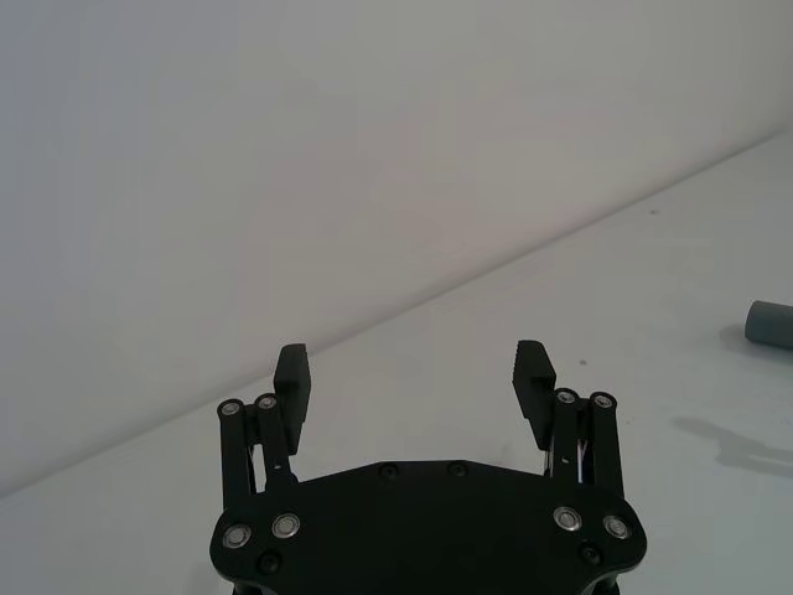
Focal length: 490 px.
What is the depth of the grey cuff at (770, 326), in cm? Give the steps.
Actual size ~ 3.0 cm
Endpoints: (767, 344), (774, 303)
Size in the image = sqrt((774 - 767)**2 + (344 - 303)**2) = 42 px
Distance from the camera = focal length * actual size / size in the image = 490 * 3.0 / 42 = 35.0 cm
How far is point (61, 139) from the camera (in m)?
0.315
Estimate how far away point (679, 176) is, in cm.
64.6
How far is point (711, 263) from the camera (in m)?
0.446
